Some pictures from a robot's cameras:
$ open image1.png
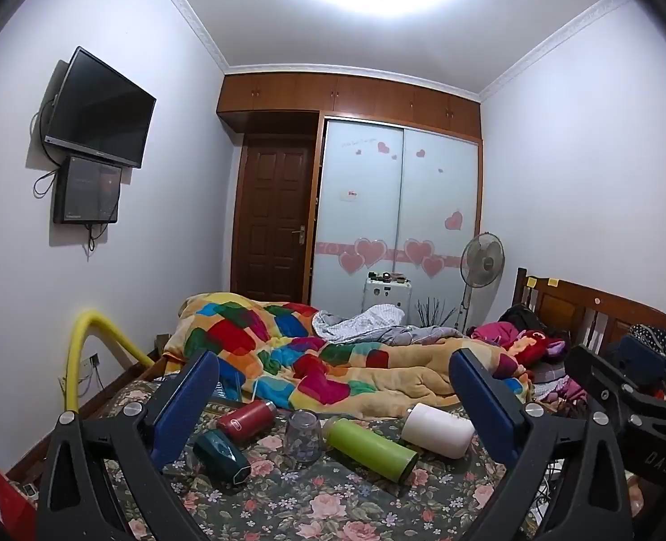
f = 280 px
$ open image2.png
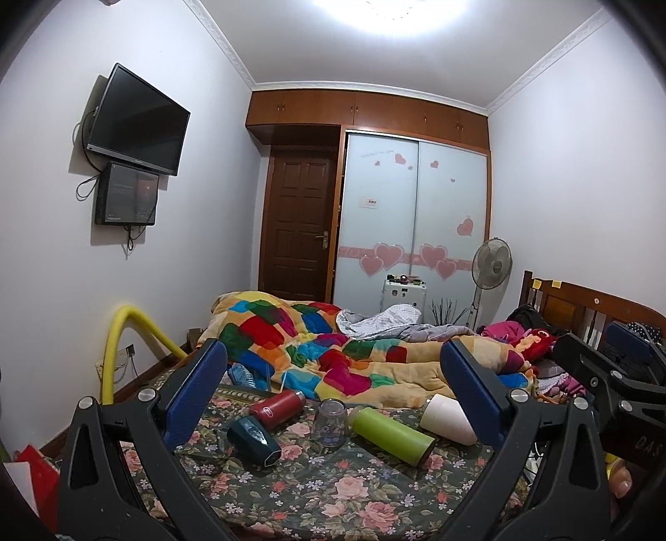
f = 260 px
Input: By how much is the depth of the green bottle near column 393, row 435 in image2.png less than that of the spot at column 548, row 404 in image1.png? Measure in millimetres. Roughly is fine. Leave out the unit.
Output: 399
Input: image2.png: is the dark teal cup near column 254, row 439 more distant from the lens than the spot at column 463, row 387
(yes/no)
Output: Yes.
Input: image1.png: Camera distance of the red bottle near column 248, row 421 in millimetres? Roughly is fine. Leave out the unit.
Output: 433
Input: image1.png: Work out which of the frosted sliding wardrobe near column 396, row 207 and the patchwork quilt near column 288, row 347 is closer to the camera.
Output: patchwork quilt
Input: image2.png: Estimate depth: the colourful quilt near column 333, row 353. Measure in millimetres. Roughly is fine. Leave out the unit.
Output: 880
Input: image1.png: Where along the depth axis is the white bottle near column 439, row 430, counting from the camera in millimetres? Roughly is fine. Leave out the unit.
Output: 405
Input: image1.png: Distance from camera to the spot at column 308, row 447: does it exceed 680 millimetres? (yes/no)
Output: No.
